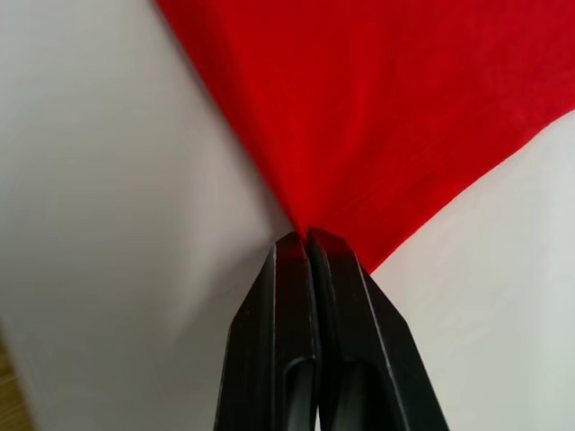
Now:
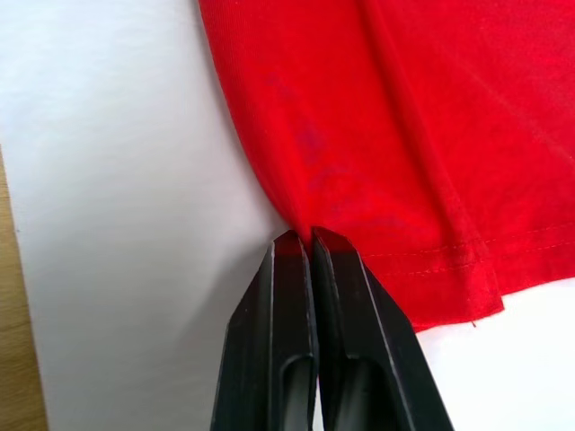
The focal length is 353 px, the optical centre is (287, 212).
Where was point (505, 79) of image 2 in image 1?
out of view
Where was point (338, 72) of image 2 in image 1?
out of view
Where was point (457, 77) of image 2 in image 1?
out of view
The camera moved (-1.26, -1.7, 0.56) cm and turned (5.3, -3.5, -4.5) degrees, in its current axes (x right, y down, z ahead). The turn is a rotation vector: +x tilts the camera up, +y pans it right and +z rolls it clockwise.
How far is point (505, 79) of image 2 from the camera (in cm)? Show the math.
Same point in image 1: out of view, so can't triangulate
Depth ~ 13.5 cm
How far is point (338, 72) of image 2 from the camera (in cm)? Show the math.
Same point in image 1: out of view, so can't triangulate
Depth ~ 11.7 cm
